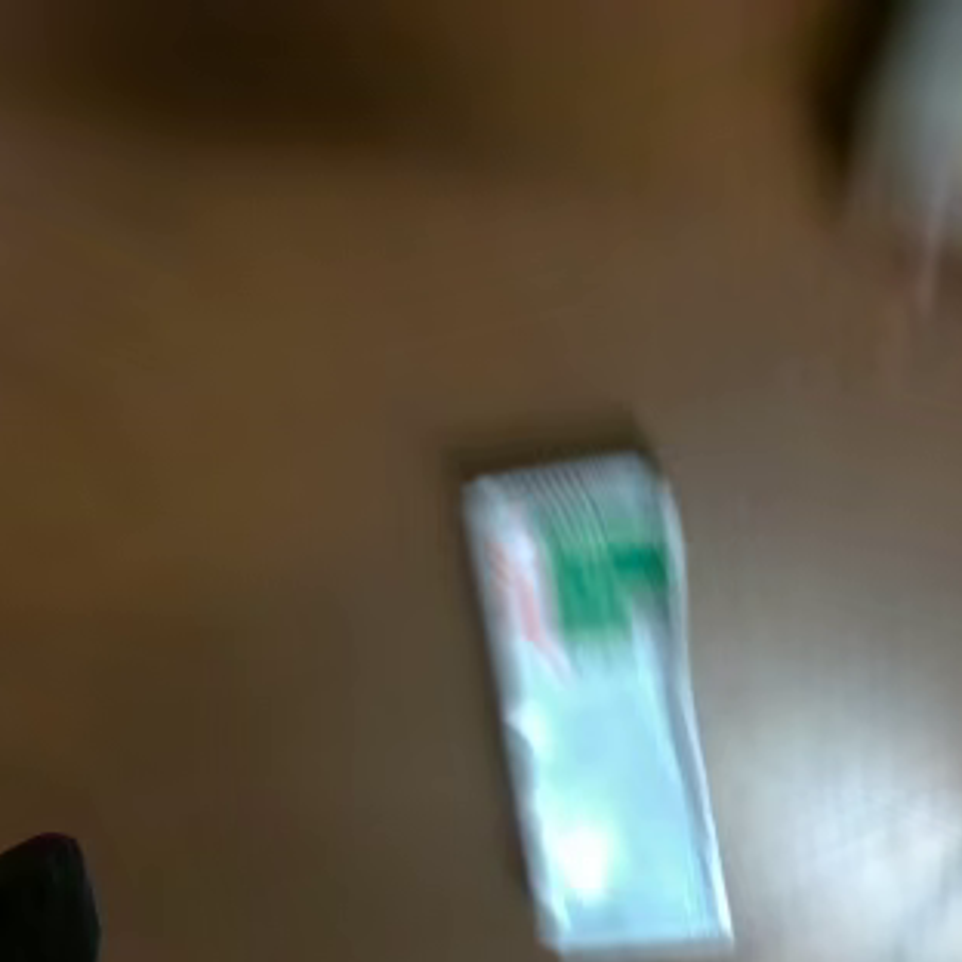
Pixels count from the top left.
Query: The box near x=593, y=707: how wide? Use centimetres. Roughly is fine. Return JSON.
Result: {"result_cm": 6}
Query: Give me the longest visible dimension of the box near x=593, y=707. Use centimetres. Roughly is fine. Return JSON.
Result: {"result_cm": 16}
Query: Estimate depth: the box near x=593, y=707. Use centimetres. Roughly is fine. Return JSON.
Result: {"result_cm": 28}
